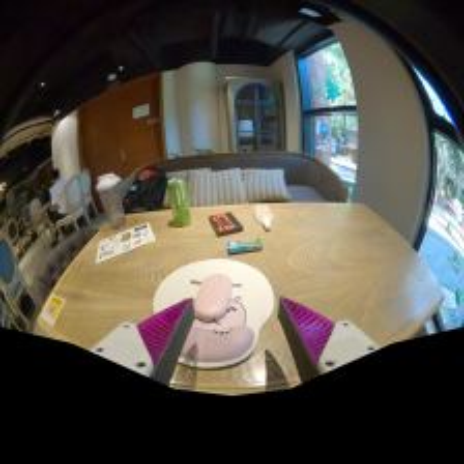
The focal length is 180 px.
Does `assert z(the dark book) <= z(the pink oval mouse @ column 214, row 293)` pass, with z the distance along the camera's optical axis? -> no
If a flash went off at the camera, which object would its light reach last, the green bottle @ column 177, row 187 or the pink oval mouse? -> the green bottle
In a coordinate system for this image where y increases upward, would the pink oval mouse get a lower y value than the green bottle @ column 177, row 187? -> yes
